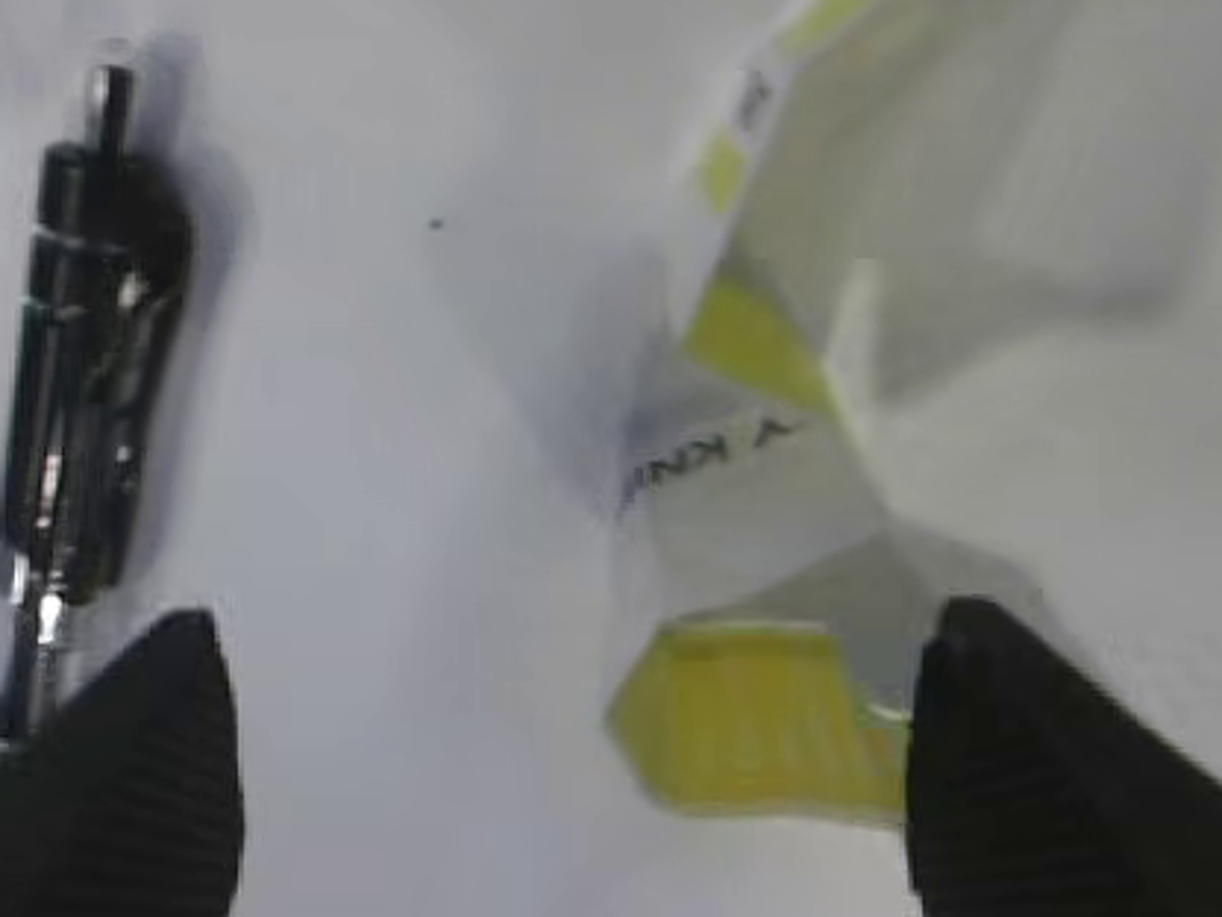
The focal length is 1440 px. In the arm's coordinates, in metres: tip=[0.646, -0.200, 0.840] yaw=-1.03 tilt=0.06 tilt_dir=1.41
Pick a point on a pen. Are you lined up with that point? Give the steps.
Pen: at (113, 239)
Spot straight below the gripper: (575, 424)
Gap right in the picture ≈ -0.047 m
Gap up in the picture ≈ 0.023 m
Picture right, in the arm's axes = (cos(yaw), sin(yaw)) = (cos(-1.03), sin(-1.03)) = (0.515, -0.857)
Picture up, in the arm's axes = (-sin(yaw), cos(yaw)) = (0.857, 0.515)
Move = gap right × picture right + gap up × picture up = -0.047 × (0.515, -0.857) + 0.023 × (0.857, 0.515) = (-0.004, 0.052) m
New position = tip + move = (0.646, -0.200) + (-0.004, 0.052) = (0.642, -0.148) m
Distance to move = √((-0.004)² + 0.052²) = 0.052 m
Lined up (within 0.02 m)? 0.052 ≥ 0.02, so no
